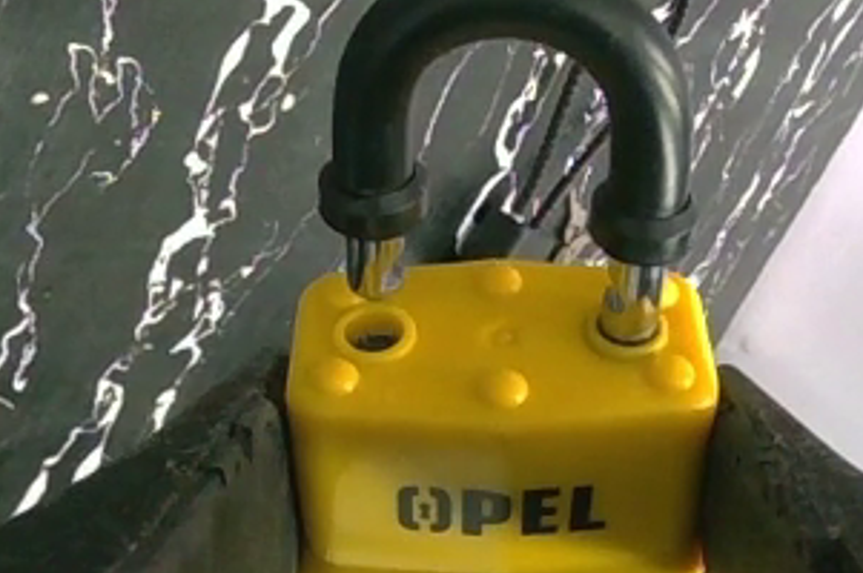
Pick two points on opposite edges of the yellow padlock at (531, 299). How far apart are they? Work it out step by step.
True size ≈ 4.2 cm
Opposite edges: (302, 299), (698, 299)
Size in the image = 698 − 302 = 396 px
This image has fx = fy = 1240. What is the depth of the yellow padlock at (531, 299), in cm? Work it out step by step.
Depth = focal length × true size / size in the image = 1240 × 4.2 / 396 = 13.2 cm
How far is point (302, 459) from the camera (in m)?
0.123
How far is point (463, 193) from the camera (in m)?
0.400
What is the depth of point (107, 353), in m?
0.300
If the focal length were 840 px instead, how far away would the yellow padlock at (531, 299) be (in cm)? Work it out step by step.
Depth = focal length × true size / size in the image = 840 × 4.2 / 396 = 8.9 cm
